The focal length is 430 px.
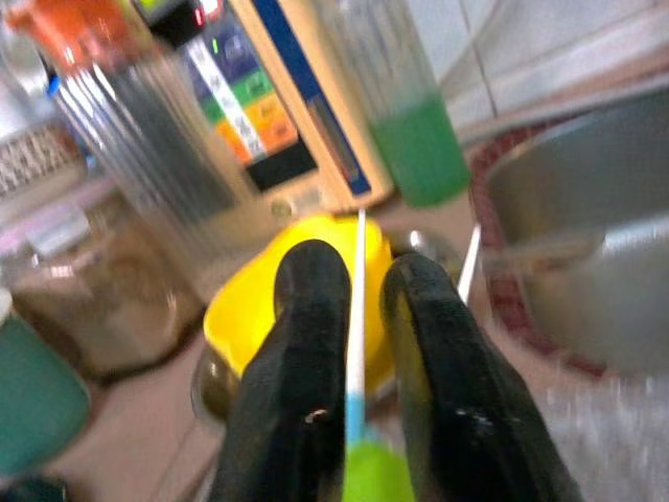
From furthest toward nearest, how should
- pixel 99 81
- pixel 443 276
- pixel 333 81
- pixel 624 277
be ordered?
pixel 624 277, pixel 333 81, pixel 99 81, pixel 443 276

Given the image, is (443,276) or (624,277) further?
(624,277)

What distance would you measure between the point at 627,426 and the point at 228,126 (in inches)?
13.06

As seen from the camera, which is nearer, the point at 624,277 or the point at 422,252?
the point at 422,252

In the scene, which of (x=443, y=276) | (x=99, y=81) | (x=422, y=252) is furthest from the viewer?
(x=99, y=81)

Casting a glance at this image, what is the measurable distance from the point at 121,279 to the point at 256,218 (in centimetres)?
11.5

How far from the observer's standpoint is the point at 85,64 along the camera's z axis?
0.280 meters

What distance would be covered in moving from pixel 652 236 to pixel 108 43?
1.629ft

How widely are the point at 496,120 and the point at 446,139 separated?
153 millimetres

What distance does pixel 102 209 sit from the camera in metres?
0.312

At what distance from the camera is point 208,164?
1.084 ft

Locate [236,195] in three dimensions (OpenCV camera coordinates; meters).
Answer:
(-0.083, -0.045, 0.349)

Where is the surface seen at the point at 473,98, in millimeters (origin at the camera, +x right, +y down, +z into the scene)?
(153, -169, 470)

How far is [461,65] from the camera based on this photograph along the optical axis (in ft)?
1.494

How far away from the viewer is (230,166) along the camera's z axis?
1.150ft

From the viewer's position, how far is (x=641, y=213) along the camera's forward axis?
0.411 m

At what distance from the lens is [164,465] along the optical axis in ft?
0.780

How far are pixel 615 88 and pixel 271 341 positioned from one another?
1.443 ft

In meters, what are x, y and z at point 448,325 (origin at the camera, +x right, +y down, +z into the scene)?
(0.019, 0.013, 0.071)

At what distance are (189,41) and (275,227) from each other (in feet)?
0.536

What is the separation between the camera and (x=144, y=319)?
0.323m

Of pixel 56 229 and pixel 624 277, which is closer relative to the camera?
pixel 56 229

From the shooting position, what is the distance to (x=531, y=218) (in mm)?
407
